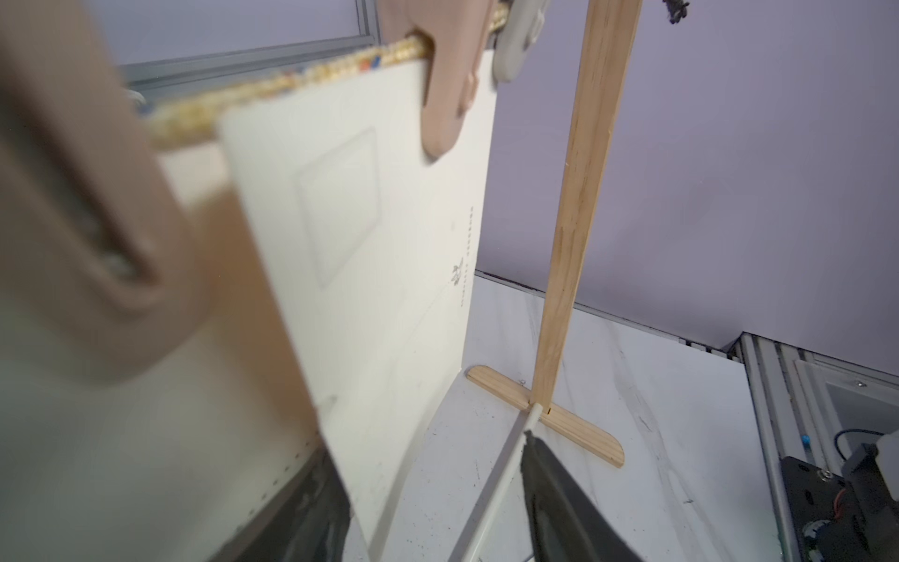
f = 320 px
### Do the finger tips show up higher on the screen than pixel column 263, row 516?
Yes.

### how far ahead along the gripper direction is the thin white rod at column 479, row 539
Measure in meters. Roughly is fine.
I'd say 0.12m.

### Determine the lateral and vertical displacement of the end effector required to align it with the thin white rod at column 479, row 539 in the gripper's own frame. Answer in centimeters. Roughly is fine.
It's 4cm to the right and 31cm down.

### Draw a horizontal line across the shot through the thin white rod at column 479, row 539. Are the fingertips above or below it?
In the shot, the fingertips are above the thin white rod at column 479, row 539.

